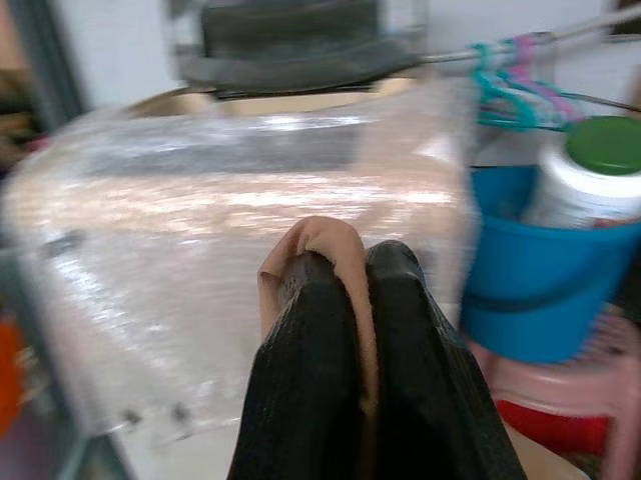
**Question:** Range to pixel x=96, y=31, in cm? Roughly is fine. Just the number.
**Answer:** 85

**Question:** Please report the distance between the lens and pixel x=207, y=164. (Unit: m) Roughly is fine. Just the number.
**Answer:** 0.40

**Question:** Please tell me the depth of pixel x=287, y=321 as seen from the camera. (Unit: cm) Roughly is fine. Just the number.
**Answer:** 6

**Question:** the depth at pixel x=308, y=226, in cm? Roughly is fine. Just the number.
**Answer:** 9

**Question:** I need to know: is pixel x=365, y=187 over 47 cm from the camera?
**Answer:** nope

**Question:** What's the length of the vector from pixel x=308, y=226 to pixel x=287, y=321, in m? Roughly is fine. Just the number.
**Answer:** 0.03

